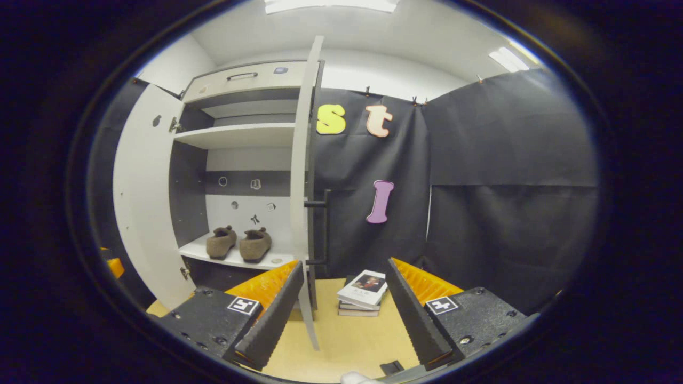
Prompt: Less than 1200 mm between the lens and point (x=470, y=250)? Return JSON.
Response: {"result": true}

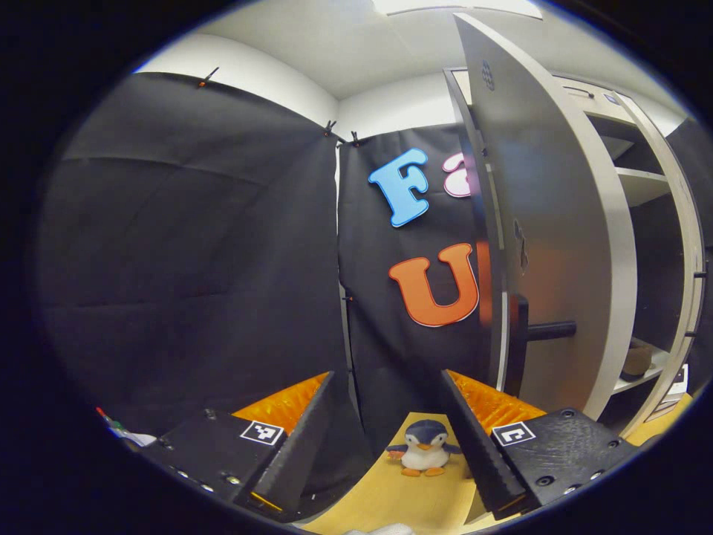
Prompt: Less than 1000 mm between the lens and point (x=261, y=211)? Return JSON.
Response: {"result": true}

